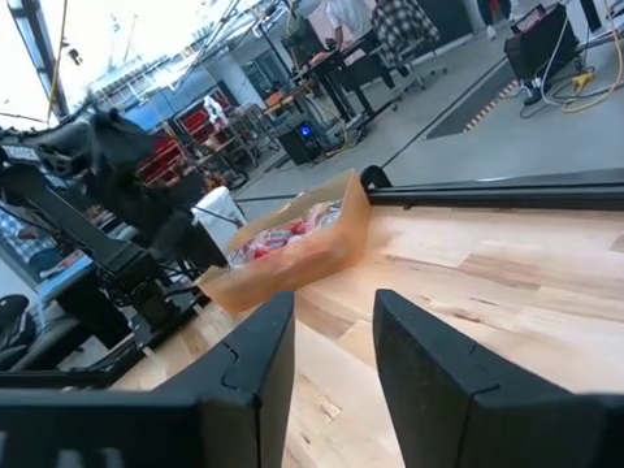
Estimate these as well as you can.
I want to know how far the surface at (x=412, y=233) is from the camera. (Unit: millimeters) 554 millimeters.
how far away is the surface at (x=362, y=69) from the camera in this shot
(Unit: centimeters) 473.3 centimeters.
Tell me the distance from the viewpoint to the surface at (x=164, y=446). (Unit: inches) 1.3 inches.
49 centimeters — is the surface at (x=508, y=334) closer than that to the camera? Yes.
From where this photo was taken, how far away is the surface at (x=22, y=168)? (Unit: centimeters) 68.8 centimeters.
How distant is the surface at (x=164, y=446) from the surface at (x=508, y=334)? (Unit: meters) 0.344 meters.
